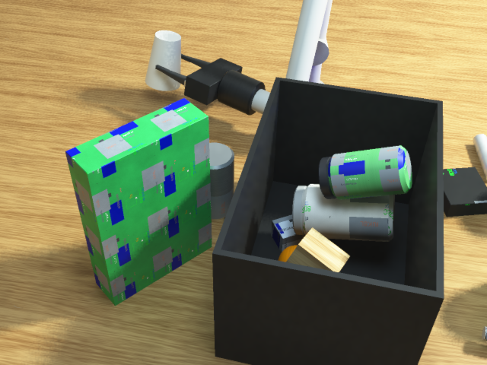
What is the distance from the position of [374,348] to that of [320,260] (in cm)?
13.6

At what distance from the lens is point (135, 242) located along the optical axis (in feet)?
2.817

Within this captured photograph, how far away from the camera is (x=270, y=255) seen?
3.229 feet

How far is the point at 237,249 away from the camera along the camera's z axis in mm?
833

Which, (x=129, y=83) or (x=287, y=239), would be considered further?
(x=129, y=83)

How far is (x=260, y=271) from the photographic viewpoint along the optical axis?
703 mm

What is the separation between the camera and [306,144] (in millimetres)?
1039

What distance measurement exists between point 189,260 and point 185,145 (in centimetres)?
23.4

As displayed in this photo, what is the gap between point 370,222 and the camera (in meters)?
0.886

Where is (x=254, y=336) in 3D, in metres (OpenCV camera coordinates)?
(0.014, 0.201, 0.794)

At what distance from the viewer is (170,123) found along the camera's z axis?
804 millimetres

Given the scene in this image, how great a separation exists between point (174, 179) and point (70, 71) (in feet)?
2.148

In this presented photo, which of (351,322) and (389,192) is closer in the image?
(351,322)

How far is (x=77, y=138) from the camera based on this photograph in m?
1.198

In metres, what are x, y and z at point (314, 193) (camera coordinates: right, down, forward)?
(0.107, 0.017, 0.918)

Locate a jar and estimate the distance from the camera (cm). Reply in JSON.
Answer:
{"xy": [365, 173], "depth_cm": 83.4}

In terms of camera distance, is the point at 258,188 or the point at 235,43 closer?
the point at 258,188

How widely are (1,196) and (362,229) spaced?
0.629 m
